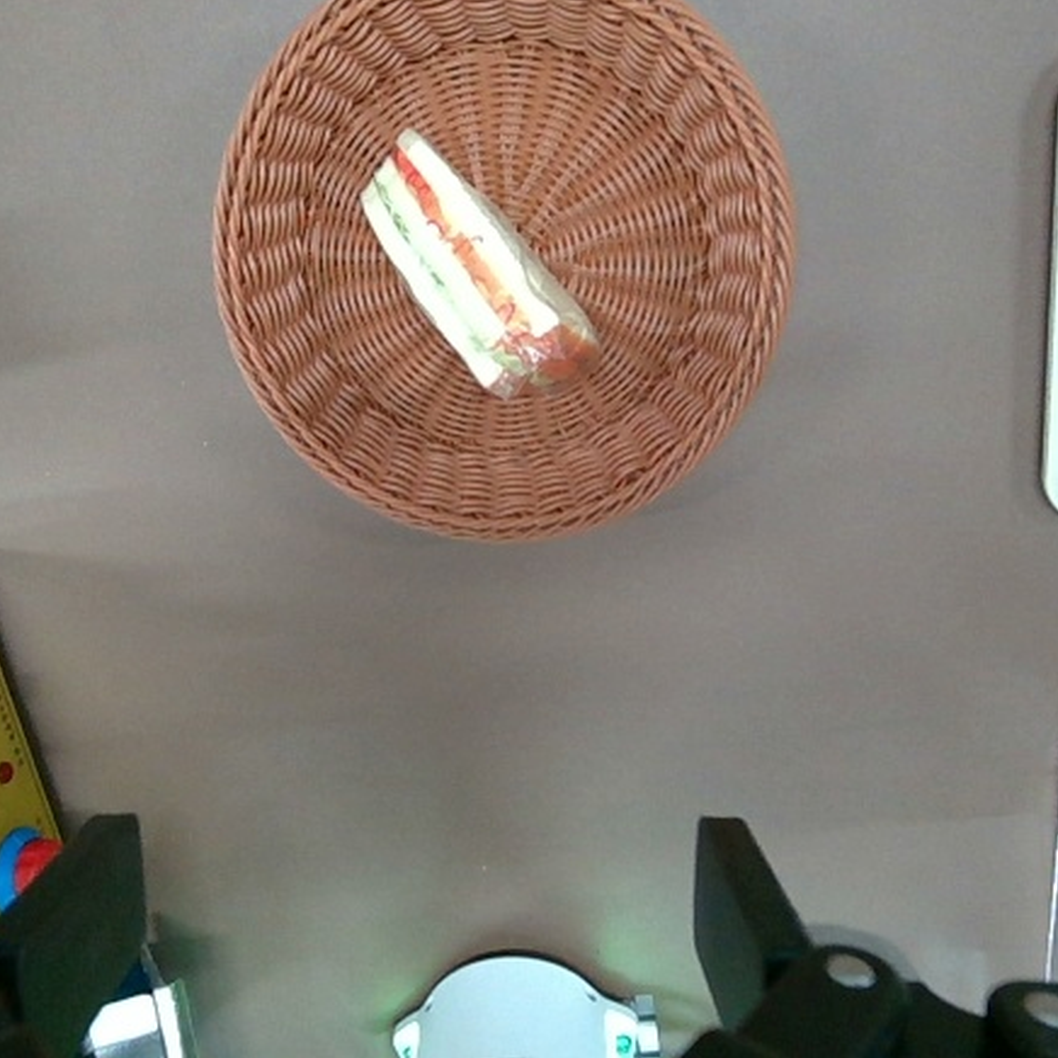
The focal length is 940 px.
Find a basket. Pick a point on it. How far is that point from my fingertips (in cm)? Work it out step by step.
Where the fingertips would meet: at (427, 831), depth ≈ 16.3 cm
Basket: at (569, 86), depth ≈ 48.2 cm
Forward = object depth − fingertip depth = 48.2 − 16.3 = 31.9 cm
Right of the fingertips ≈ 4.9 cm
Down from the fingertips ≈ -28.0 cm
Total distance = √(forward² + right² + down²) = √(31.9² + 4.9² + (-28.0)²) = 42.7 cm
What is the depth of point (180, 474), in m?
0.582
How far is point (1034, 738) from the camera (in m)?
0.622
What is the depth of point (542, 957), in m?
0.700
